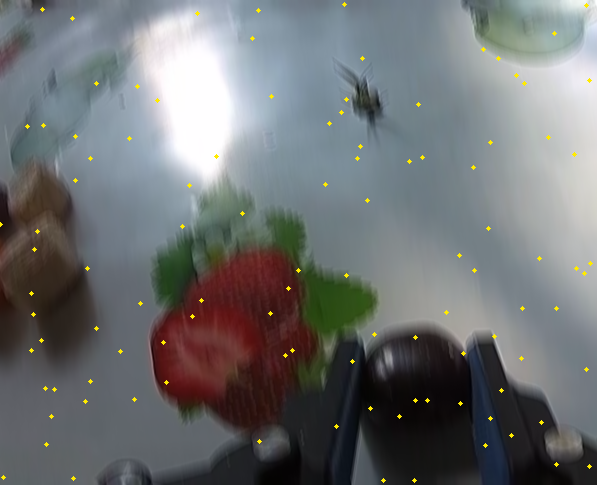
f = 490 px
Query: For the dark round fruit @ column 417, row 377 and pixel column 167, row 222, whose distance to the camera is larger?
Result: Pixel column 167, row 222.
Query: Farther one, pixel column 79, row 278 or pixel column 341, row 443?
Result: Pixel column 79, row 278.
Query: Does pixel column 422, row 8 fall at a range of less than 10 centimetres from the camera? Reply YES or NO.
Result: NO.
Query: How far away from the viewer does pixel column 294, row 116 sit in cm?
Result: 19.3 centimetres.
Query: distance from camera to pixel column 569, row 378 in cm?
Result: 11.0 centimetres.
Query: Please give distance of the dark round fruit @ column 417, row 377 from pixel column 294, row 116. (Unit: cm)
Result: 12.3 centimetres.
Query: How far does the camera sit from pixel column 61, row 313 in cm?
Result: 17.6 centimetres.
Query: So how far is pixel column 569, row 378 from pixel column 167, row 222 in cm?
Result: 14.6 centimetres.
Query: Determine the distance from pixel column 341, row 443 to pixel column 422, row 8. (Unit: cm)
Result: 20.7 centimetres.
